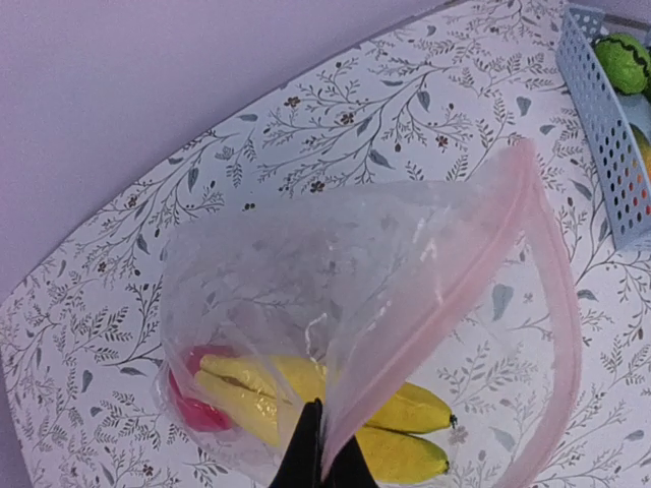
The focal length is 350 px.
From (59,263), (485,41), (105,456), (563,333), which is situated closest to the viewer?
(563,333)

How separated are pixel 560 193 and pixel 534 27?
0.274 m

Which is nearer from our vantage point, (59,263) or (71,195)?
(71,195)

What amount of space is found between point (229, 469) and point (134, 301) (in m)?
0.208

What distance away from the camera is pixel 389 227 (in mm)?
320

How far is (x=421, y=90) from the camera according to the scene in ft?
1.187

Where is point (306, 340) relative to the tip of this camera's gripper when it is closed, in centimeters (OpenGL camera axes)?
(-1.3, -3.2, -18.7)

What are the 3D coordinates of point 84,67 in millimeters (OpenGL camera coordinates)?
(-240, 174, -265)

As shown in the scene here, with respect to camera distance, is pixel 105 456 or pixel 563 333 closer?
pixel 563 333

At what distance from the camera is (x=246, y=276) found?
32.5 centimetres

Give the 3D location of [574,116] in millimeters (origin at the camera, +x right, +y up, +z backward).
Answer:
(291, 143, -311)

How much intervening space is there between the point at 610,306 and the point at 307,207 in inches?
12.33

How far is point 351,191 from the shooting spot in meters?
0.335

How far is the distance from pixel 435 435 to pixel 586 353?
154mm

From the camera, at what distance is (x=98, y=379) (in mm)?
327

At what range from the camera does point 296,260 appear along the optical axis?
0.323 meters

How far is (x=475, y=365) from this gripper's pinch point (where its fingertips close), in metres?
0.216

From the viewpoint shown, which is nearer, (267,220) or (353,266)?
(353,266)

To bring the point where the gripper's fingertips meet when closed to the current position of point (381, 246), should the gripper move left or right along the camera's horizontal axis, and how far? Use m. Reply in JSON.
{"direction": "right", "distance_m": 0.055}

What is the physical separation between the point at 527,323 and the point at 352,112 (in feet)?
0.924

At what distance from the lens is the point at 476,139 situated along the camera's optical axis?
32.7 cm

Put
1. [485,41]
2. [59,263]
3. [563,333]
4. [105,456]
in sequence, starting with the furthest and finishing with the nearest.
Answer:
[59,263], [485,41], [105,456], [563,333]

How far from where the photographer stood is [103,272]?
0.373 meters

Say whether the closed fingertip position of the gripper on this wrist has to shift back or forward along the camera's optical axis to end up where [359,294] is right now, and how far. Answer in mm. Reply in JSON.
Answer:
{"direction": "forward", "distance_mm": 208}

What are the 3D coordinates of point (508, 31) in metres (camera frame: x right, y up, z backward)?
(0.256, 0.288, -0.372)

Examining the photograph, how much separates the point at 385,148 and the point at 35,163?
0.403 meters

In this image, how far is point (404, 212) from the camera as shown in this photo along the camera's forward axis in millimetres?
321
